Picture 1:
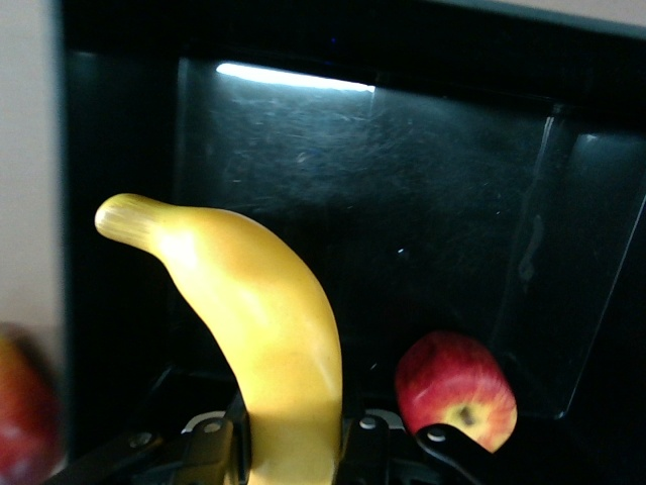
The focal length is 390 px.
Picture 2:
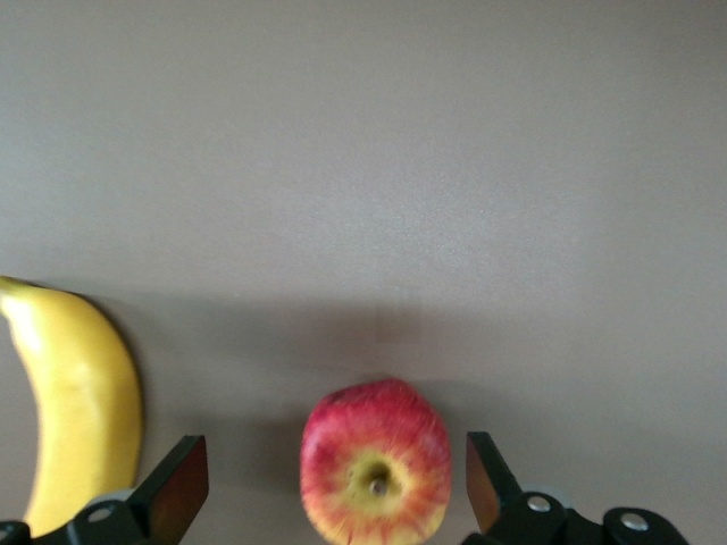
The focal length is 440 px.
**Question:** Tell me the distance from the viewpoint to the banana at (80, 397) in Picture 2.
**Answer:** approximately 21.0 centimetres

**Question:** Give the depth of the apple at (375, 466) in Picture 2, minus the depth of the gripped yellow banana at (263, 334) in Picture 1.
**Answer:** 7.7 centimetres

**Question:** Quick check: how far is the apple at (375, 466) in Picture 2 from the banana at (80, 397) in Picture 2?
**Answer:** approximately 14.5 centimetres

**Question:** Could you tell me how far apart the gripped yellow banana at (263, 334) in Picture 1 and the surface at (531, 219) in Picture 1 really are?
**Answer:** approximately 21.2 centimetres

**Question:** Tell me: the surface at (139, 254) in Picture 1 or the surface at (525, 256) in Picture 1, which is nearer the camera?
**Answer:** the surface at (139, 254) in Picture 1

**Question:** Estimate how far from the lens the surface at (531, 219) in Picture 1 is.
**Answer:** approximately 25.4 centimetres

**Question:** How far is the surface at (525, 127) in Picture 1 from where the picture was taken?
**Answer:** approximately 23.7 centimetres

